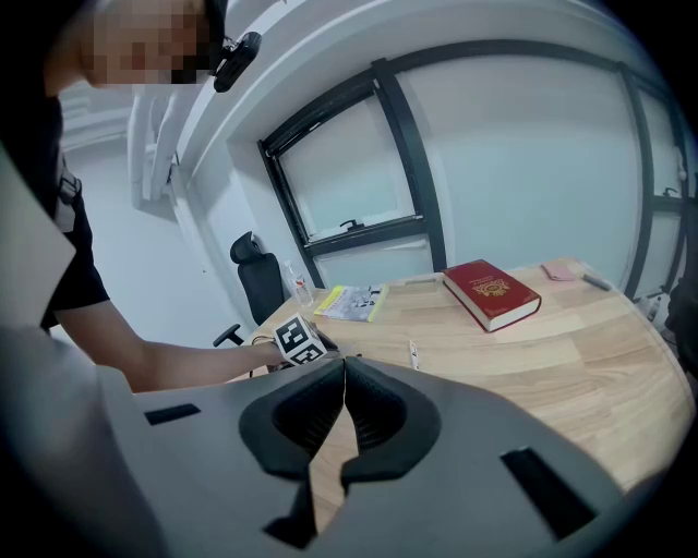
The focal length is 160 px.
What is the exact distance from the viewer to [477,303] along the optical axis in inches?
13.47

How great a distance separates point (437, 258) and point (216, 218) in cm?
168.1

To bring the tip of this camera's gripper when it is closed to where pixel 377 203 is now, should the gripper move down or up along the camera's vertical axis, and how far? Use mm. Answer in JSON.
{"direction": "up", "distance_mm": 490}

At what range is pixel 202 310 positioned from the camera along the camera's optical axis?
1.158 metres

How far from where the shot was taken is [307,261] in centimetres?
128.0

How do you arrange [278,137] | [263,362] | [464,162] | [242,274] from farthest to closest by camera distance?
[242,274]
[278,137]
[464,162]
[263,362]

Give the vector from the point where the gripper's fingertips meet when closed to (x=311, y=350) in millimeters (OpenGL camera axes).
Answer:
(-58, -87, -179)

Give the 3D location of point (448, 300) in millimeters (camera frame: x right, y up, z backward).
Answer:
(322, -79, -467)

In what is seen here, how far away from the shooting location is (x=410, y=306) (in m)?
0.510

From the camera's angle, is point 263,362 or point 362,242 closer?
point 263,362

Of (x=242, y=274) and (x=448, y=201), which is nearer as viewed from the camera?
(x=448, y=201)

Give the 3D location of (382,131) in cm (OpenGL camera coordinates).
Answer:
(19.4, 78.5, -71.5)

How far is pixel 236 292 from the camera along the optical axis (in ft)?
4.450

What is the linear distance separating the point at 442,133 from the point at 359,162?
485 millimetres

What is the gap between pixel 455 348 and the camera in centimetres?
31.7

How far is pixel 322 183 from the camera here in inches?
39.65

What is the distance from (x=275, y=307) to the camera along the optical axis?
1.004 metres

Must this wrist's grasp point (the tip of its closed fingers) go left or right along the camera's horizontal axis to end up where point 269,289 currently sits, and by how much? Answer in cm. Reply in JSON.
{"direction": "left", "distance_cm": 48.6}

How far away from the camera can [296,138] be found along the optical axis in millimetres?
857

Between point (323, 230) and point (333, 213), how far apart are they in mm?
161

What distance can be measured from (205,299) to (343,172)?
4.989 feet

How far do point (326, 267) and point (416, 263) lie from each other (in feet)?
2.262

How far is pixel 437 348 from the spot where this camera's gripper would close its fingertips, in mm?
340

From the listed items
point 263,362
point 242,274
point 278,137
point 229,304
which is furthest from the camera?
point 229,304

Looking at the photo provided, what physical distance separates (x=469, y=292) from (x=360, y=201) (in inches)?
32.24

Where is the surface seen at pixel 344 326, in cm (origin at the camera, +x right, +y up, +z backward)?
(-0.9, -17.2, -53.7)

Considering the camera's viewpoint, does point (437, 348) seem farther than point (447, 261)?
No
